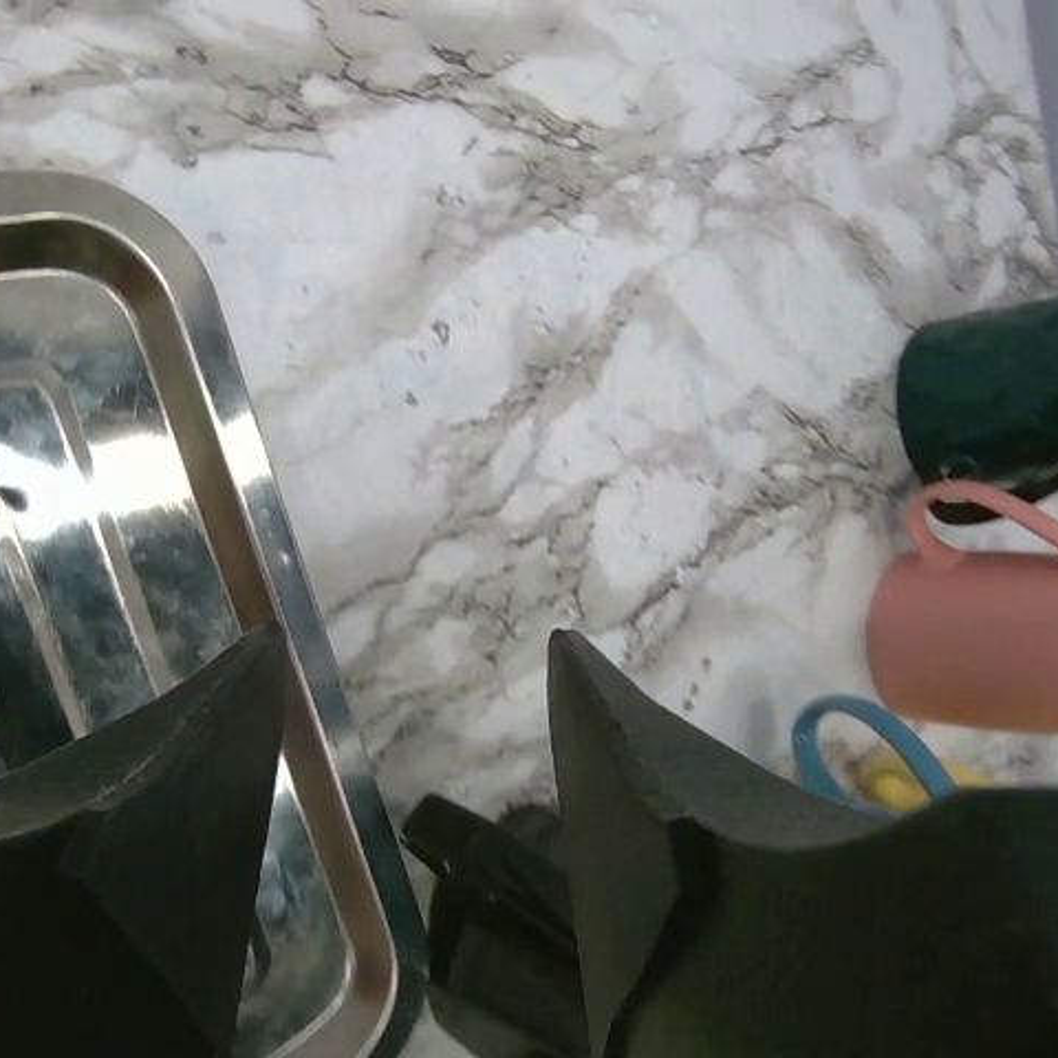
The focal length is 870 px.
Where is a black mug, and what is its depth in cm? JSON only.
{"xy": [1028, 397], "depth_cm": 37.3}
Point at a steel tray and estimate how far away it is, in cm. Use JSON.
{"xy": [14, 519], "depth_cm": 20.8}
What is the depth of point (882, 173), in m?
0.417
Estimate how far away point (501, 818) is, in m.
0.283
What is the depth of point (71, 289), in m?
0.216
